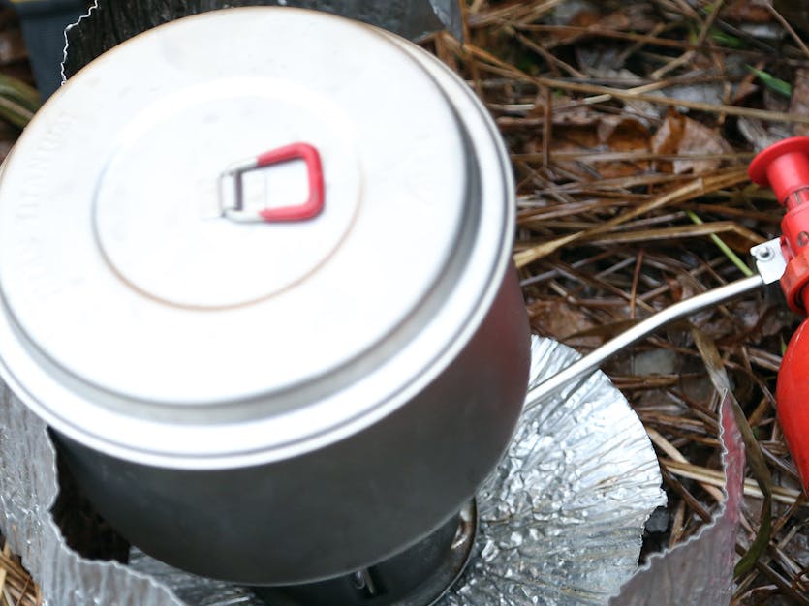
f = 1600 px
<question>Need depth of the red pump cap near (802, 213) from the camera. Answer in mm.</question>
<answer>551</answer>
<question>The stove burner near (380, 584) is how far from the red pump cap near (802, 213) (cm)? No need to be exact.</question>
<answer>19</answer>
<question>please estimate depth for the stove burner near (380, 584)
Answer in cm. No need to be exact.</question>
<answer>55</answer>
